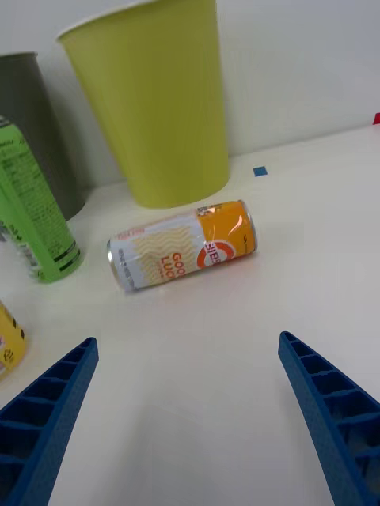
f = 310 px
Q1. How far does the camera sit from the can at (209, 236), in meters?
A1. Approximately 0.277 meters.

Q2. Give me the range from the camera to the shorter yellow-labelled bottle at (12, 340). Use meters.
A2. Approximately 0.246 meters.

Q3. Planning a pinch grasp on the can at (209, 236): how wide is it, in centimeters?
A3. Approximately 5.5 centimeters.

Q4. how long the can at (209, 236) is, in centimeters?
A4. Approximately 13.0 centimeters.

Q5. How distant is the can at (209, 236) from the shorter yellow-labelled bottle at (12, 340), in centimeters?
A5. Approximately 18.3 centimeters.

